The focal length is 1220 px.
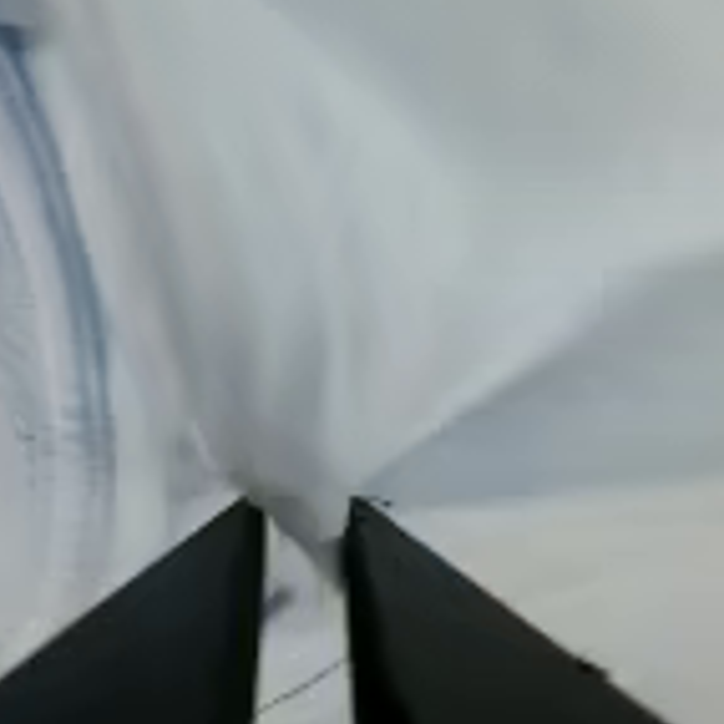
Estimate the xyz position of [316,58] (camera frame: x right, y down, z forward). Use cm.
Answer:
(-0.7, -4.6, 18.3)

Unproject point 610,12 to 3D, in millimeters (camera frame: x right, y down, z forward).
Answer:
(40, -56, 195)

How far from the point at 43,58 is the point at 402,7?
5.4 cm

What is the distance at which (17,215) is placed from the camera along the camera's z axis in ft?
0.59

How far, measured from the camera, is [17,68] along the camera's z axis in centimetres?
16.8

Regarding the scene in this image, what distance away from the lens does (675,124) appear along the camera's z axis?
0.692 ft

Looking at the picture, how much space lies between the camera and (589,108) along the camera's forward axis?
0.670 ft

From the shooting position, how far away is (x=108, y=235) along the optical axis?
0.609 ft

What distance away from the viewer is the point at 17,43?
0.17m

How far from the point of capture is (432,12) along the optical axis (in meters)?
0.18

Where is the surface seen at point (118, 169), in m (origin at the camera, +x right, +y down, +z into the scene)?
(-0.036, -0.029, 0.181)

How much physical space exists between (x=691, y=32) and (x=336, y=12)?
6.2 centimetres

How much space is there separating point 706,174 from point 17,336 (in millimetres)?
122

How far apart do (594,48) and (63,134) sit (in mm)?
86

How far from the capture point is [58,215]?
7.15 inches

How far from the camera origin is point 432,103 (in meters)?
0.20

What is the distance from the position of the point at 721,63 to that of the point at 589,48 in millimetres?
26
